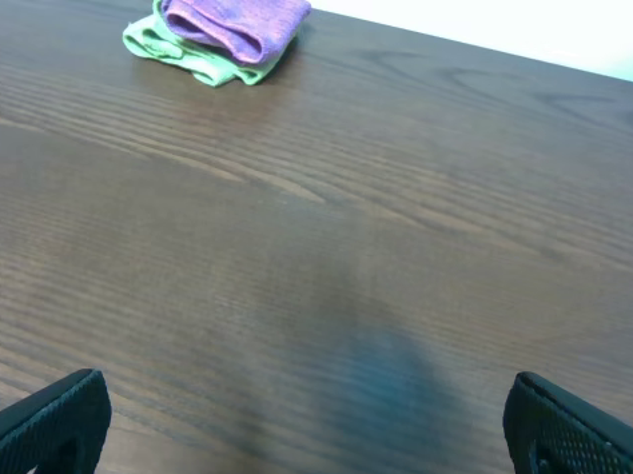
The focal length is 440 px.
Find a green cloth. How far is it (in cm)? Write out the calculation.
Position in the image: (150, 40)
Opposite edges: (136, 22), (258, 81)
Size in pixels = √((258 - 136)² + (81 - 22)²) = 136 px
Real size ≈ 12.6 cm
Depth = focal length × real size / size in pixels = 440 × 12.6 / 136 = 40.8 cm
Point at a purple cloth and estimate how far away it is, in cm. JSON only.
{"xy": [242, 26], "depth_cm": 36.9}
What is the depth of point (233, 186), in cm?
31.4
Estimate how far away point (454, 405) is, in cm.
22.8
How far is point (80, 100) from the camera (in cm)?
35.7
